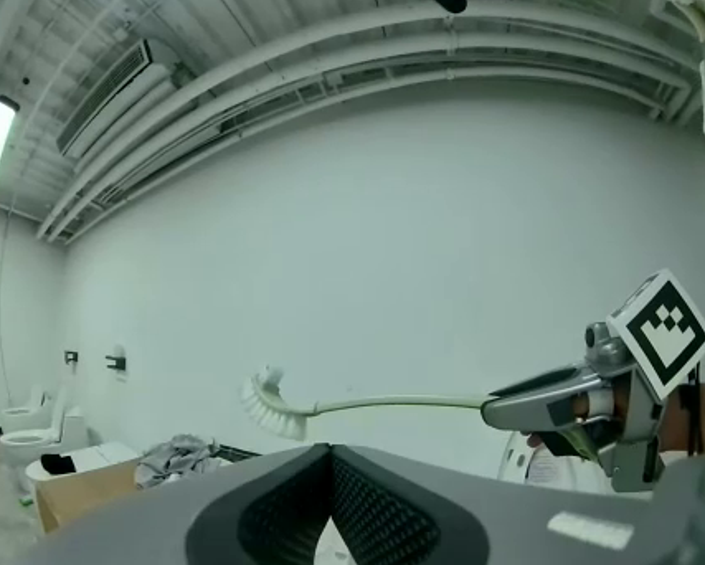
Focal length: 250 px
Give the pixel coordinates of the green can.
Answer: I can't find the green can in this picture.
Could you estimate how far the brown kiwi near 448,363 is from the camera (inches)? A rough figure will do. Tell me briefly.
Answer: This image doesn't seem to have a brown kiwi in it.
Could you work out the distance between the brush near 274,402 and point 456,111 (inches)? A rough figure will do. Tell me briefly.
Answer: Estimated: 60 in.
